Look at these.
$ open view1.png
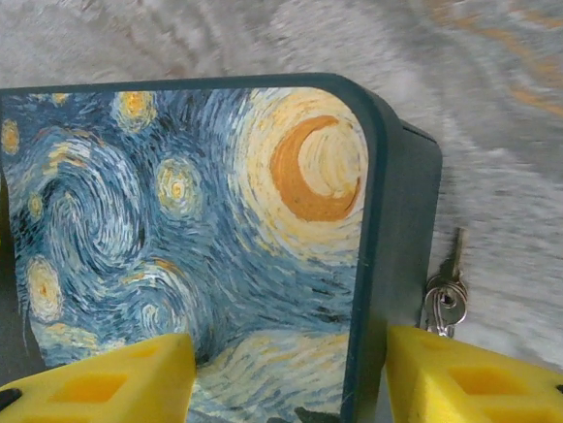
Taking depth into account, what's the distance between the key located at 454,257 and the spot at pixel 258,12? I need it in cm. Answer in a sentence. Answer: The key located at 454,257 and the spot at pixel 258,12 sit about 12.9 cm from each other.
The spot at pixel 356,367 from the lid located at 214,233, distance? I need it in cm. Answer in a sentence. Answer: The segment joining the spot at pixel 356,367 and the lid located at 214,233 has a length of 4.2 cm.
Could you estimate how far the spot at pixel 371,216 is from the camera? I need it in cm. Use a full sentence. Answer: The camera's distance to the spot at pixel 371,216 comes out to 7.1 cm.
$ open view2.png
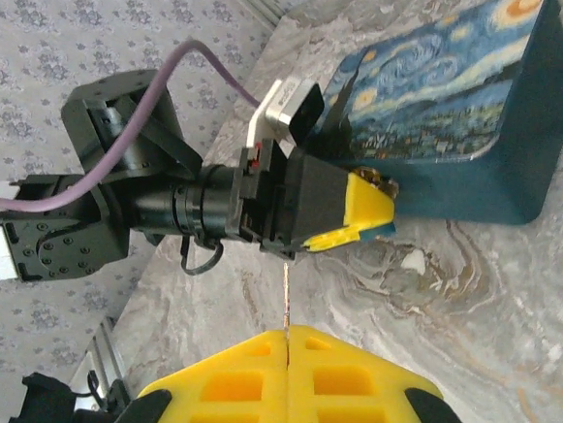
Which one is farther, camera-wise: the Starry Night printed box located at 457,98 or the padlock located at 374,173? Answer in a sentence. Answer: In terms of distance to the camera, between the Starry Night printed box located at 457,98 and the padlock located at 374,173 the larger belongs to the padlock.
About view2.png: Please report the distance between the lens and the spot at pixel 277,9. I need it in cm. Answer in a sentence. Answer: The camera is separated from the spot at pixel 277,9 by 81.3 cm.
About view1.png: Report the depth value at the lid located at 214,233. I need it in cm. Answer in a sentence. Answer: From the lens, the lid located at 214,233 is about 8.9 cm away.
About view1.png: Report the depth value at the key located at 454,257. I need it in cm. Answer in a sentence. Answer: The key located at 454,257 appears at a camera distance of 13.0 cm.
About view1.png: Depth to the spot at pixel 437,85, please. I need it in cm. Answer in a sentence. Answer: Relative to the camera, the spot at pixel 437,85 sits at a depth of 12.8 cm.
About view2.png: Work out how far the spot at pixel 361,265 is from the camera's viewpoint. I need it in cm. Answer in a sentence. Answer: From where the picture was taken, the spot at pixel 361,265 is about 32.4 cm away.
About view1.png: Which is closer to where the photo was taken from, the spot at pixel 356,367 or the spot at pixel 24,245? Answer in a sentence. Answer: Of the spot at pixel 24,245 and the spot at pixel 356,367, the one nearer the lens is the spot at pixel 356,367.
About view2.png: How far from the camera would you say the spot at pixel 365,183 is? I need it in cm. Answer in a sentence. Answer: Looking through the camera, the spot at pixel 365,183 is about 24.7 cm away.
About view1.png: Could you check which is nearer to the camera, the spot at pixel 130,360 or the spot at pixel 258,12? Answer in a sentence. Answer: Of the spot at pixel 130,360 and the spot at pixel 258,12, the one in front from the camera's view is the spot at pixel 130,360.
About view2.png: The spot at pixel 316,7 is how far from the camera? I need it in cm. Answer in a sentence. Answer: The photo places the spot at pixel 316,7 at a depth of 66.2 cm.
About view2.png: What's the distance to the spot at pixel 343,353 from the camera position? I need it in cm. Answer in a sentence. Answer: The range from the camera to the spot at pixel 343,353 is 7.7 cm.
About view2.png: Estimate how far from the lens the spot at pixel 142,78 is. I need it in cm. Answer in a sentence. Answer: From where the picture was taken, the spot at pixel 142,78 is about 25.1 cm away.
